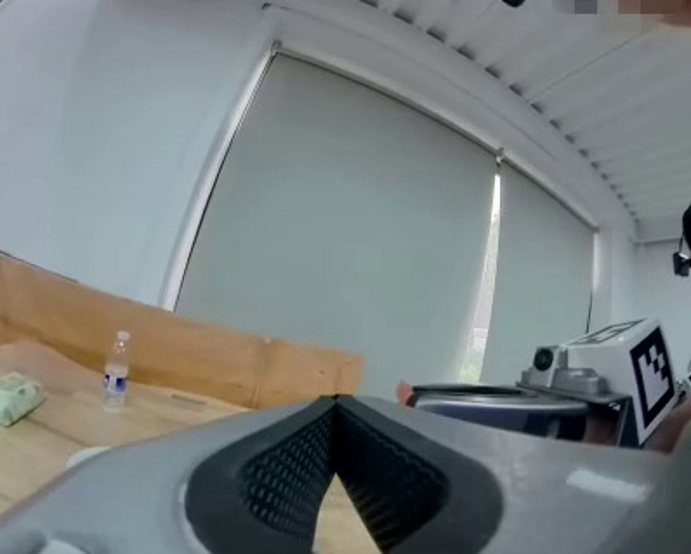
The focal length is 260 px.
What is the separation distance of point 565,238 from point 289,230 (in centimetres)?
254.4

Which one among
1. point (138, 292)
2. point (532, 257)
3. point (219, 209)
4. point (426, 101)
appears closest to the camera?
point (138, 292)

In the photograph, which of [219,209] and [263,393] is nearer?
[263,393]

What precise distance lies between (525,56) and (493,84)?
11.95 inches

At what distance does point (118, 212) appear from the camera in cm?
84.1

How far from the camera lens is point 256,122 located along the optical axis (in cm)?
122.5

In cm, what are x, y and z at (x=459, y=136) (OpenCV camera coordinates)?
(83.5, -102.6, 168.6)

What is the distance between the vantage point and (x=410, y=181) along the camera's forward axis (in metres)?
1.506

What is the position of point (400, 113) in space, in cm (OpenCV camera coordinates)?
(36.1, -106.7, 152.3)

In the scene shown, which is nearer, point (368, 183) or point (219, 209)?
point (219, 209)

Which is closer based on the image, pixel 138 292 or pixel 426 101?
pixel 138 292

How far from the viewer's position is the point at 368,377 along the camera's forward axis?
4.443 feet

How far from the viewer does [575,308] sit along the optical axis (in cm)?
210.7

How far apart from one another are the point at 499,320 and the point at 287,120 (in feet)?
6.139

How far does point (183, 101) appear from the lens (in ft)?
3.085

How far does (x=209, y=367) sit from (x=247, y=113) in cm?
125.8

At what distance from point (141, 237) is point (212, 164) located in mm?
464

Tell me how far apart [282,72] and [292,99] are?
226 millimetres

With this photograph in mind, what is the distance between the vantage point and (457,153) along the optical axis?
1.662 meters

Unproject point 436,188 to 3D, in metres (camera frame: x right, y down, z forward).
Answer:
(0.584, -0.565, 1.573)

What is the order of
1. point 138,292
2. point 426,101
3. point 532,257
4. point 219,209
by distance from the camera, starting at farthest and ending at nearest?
point 532,257, point 426,101, point 219,209, point 138,292

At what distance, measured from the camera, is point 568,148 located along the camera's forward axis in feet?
5.900

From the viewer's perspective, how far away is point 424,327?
148.4 cm
